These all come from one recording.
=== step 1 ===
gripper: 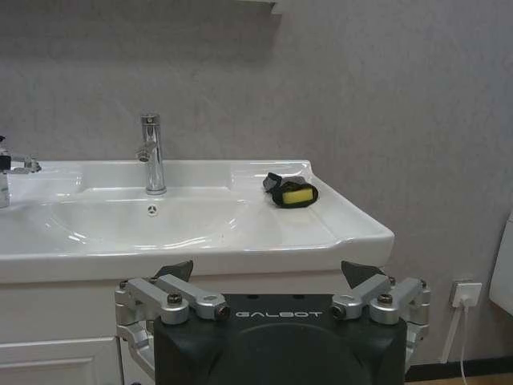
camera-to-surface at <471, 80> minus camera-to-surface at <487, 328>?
-25 cm

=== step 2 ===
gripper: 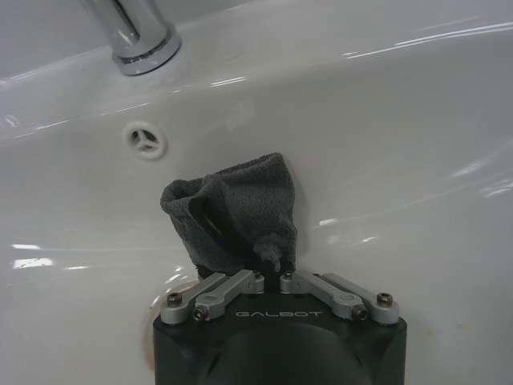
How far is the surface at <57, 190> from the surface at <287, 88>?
20 cm

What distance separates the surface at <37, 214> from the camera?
27 cm

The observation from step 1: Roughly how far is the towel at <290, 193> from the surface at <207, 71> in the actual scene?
38 cm

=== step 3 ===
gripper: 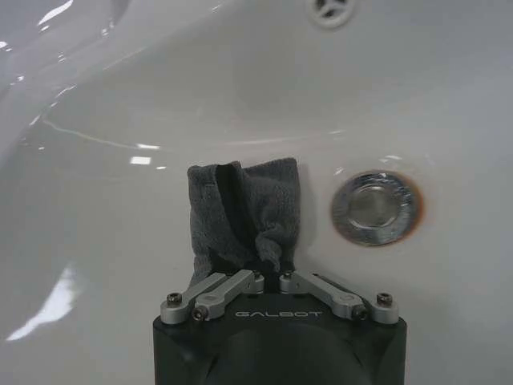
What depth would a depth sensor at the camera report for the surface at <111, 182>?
29 cm

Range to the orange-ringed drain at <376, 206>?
23 cm

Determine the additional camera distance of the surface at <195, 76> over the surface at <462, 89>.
5 cm

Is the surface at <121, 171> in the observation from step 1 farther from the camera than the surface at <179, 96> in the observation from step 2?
Yes

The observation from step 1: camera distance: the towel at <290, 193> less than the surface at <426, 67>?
Yes

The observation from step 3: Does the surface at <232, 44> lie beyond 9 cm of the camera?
Yes

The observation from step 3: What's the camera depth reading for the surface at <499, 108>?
20 cm

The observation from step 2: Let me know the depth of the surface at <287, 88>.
19 cm

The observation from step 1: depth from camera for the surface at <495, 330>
112 cm

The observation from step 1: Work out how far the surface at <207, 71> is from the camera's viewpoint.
78 cm

